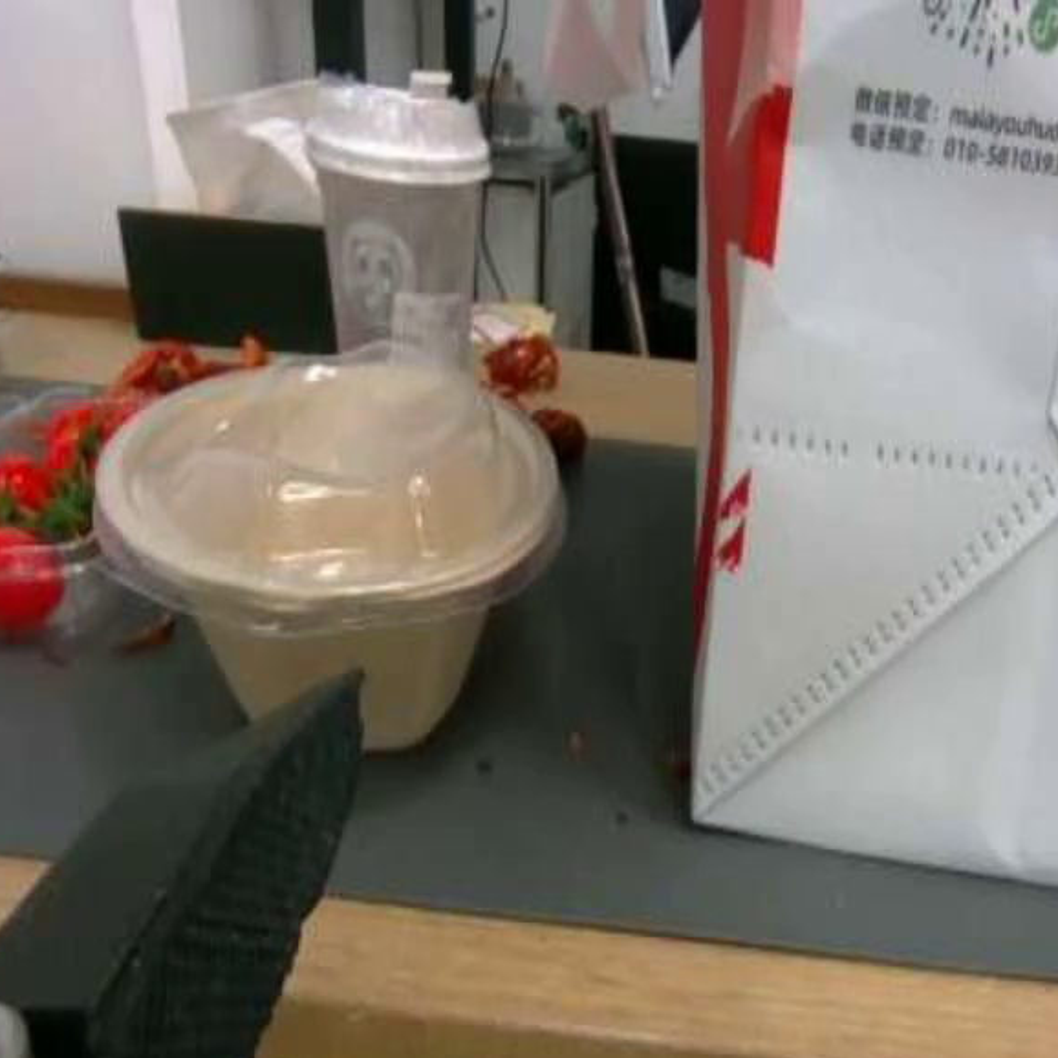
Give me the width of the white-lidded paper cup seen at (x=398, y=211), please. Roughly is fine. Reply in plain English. 76 millimetres wide.
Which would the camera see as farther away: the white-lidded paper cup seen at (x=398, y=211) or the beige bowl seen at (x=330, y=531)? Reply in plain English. I'd go with the white-lidded paper cup.
